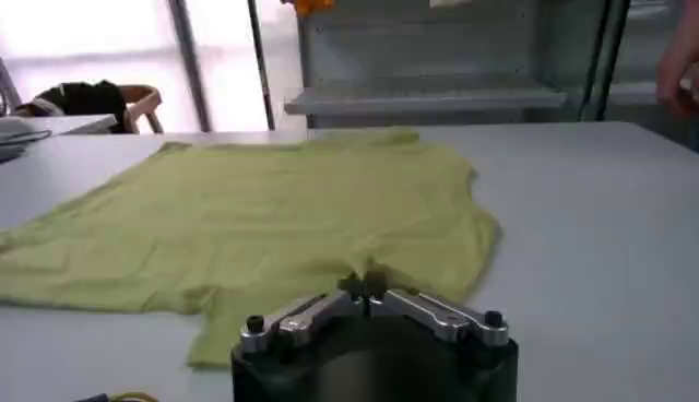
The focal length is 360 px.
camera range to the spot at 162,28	1820 mm.
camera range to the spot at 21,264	341 mm.
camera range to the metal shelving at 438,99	1151 mm.
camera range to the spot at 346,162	530 mm.
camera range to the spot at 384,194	426 mm.
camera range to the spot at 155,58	1897 mm.
